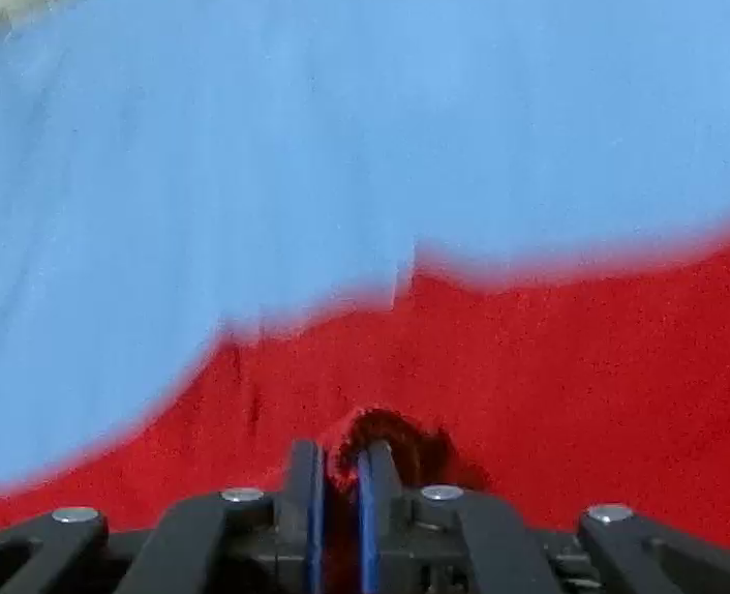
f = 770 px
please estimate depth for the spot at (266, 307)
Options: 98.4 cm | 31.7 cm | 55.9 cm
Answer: 31.7 cm
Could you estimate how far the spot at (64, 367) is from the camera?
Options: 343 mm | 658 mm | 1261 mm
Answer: 343 mm
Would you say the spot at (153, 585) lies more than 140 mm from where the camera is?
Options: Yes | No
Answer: No
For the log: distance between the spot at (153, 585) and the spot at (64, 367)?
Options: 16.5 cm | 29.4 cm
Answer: 29.4 cm
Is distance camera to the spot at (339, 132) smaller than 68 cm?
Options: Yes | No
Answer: Yes
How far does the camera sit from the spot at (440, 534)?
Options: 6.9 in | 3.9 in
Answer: 3.9 in
